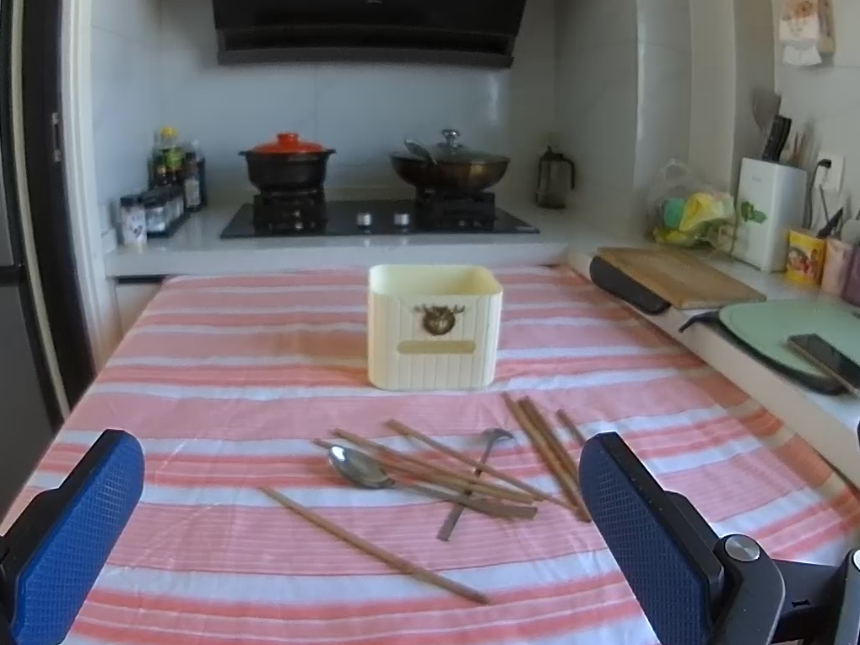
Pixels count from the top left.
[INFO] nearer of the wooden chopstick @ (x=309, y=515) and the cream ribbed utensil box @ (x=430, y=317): The wooden chopstick
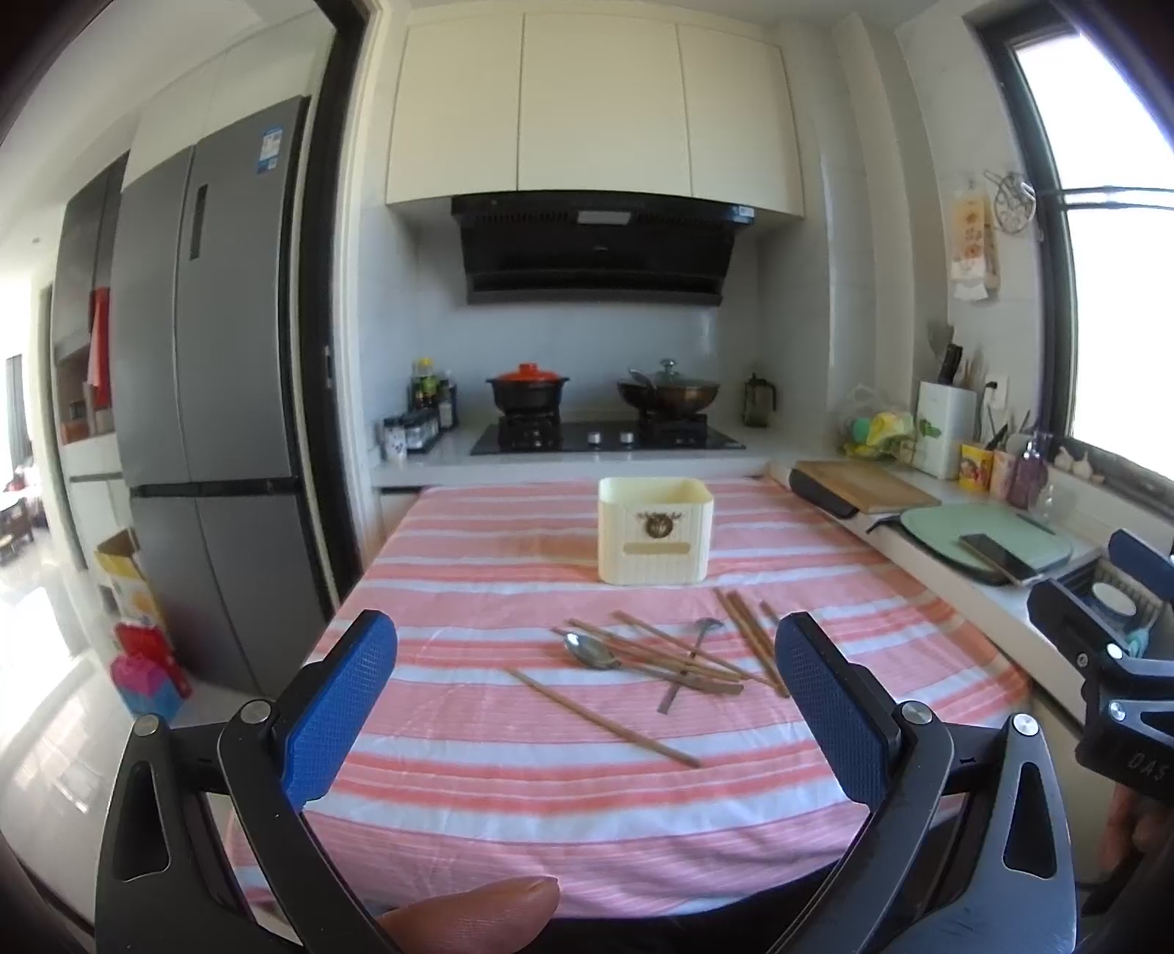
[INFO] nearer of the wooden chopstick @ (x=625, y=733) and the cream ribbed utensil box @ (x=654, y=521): The wooden chopstick
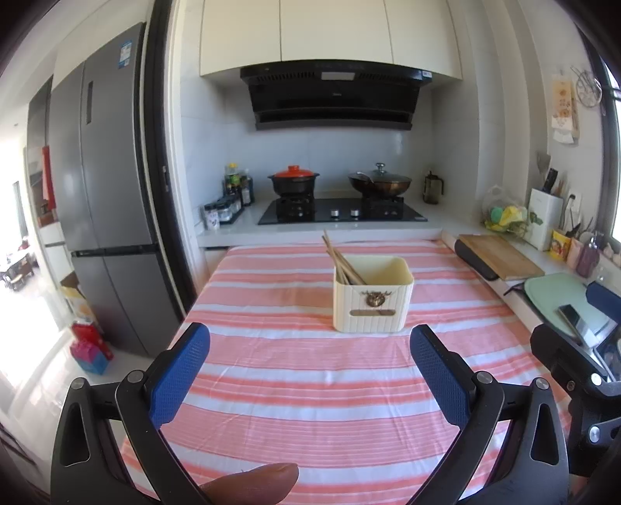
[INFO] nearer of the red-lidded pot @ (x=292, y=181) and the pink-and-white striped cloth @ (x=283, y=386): The pink-and-white striped cloth
